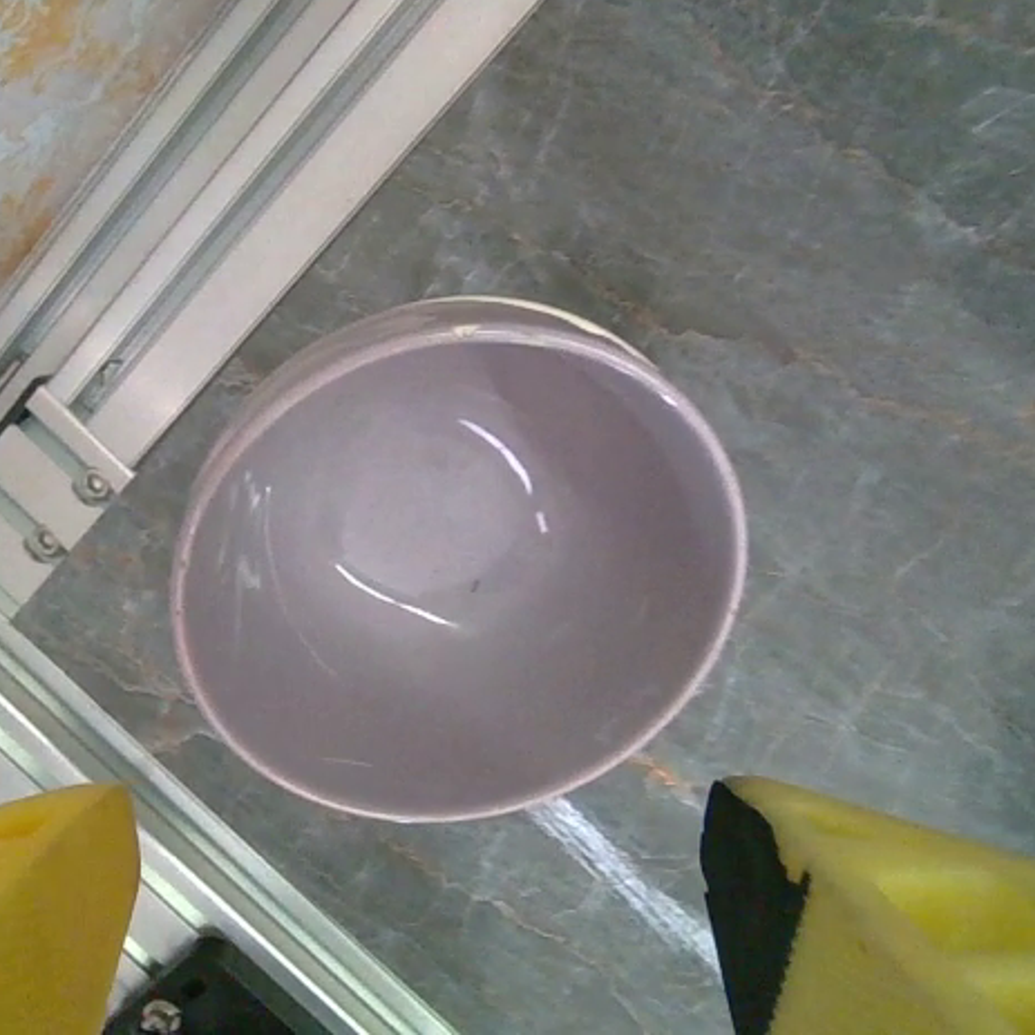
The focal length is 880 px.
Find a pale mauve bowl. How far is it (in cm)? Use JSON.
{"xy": [459, 557], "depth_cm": 23.9}
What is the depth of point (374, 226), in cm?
24.7
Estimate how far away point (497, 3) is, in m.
0.236
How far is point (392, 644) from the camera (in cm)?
23.0
